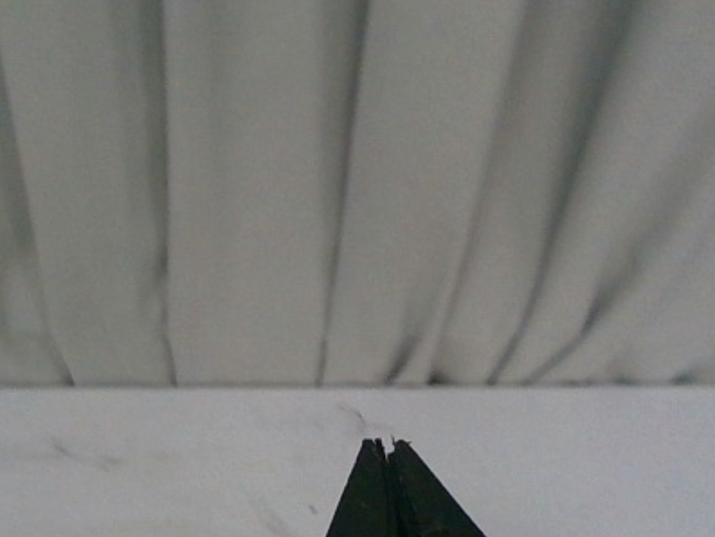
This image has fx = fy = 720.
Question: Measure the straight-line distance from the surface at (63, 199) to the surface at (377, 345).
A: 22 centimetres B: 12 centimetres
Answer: A: 22 centimetres

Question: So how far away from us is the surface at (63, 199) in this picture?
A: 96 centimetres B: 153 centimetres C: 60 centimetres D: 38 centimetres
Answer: D: 38 centimetres

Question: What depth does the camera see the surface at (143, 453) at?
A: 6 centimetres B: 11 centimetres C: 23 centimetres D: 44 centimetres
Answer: D: 44 centimetres

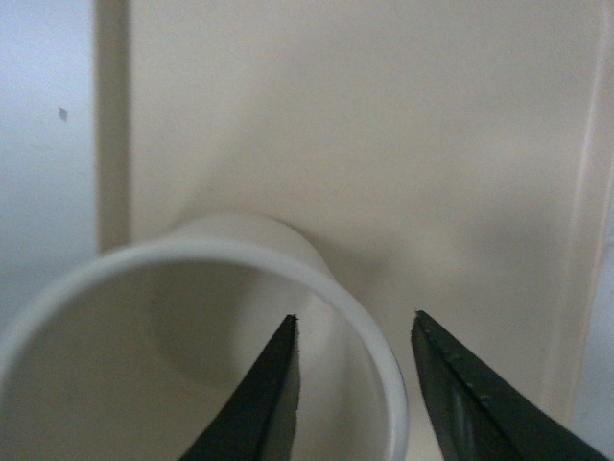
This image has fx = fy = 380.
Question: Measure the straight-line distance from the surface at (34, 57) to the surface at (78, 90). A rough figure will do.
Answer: 2 centimetres

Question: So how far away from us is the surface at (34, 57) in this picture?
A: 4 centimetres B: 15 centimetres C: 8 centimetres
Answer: B: 15 centimetres

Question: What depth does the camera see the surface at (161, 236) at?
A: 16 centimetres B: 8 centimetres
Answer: A: 16 centimetres

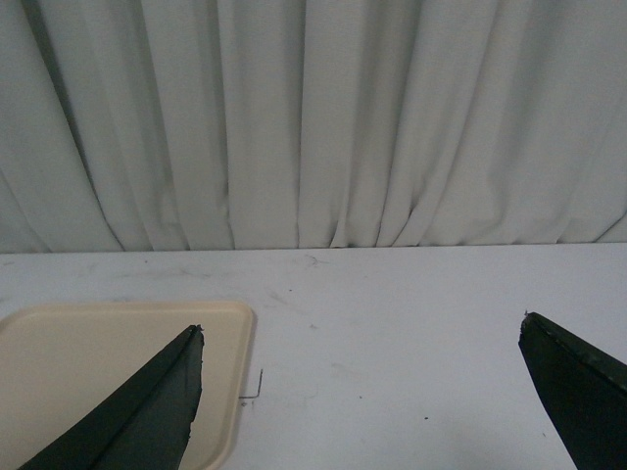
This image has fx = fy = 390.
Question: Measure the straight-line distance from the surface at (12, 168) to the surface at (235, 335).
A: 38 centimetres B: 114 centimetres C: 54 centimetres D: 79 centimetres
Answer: A: 38 centimetres

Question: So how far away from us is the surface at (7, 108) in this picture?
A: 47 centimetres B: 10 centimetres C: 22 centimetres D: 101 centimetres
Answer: A: 47 centimetres

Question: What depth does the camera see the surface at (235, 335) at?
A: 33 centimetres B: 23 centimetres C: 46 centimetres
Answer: C: 46 centimetres

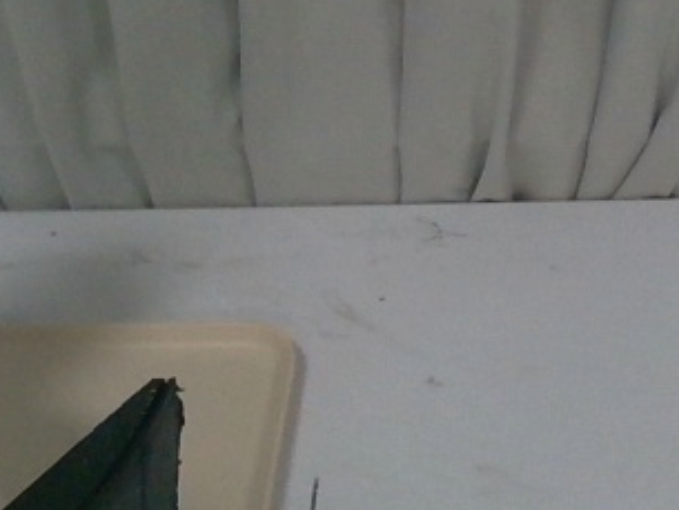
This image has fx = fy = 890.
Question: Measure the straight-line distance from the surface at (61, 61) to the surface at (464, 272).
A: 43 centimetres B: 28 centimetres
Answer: B: 28 centimetres

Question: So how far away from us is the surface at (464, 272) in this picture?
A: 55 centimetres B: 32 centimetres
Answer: A: 55 centimetres

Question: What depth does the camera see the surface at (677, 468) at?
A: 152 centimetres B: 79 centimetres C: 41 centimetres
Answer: C: 41 centimetres

